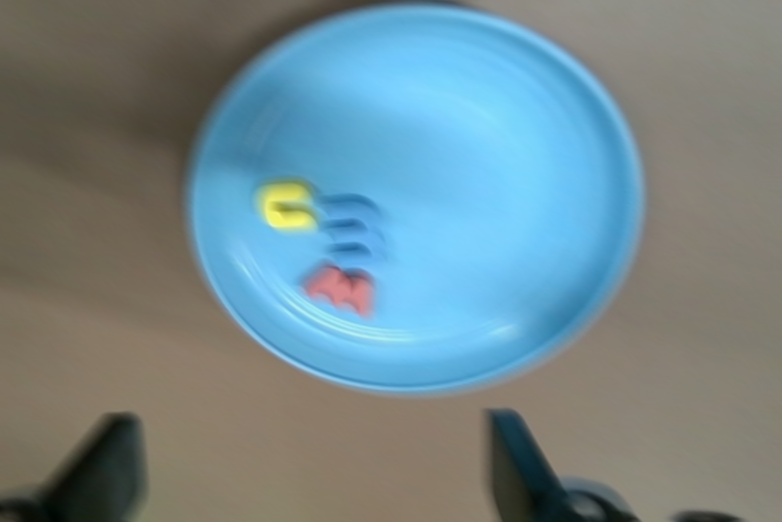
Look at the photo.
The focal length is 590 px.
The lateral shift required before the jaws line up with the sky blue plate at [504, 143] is 7.8 cm right.
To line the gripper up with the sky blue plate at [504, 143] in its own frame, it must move 7.6 cm up.
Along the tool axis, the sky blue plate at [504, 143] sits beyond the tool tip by 10.5 cm.
